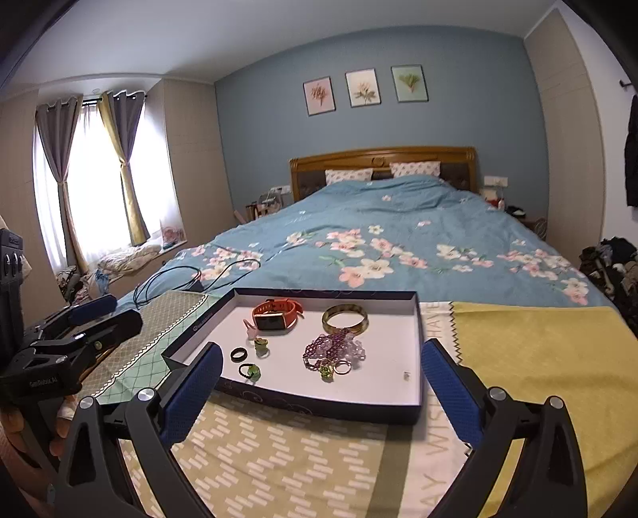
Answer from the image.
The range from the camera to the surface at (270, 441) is 181 millimetres.
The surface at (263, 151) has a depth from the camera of 2483 millimetres.
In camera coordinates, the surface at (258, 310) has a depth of 368 millimetres.
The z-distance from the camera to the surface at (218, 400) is 228 millimetres.
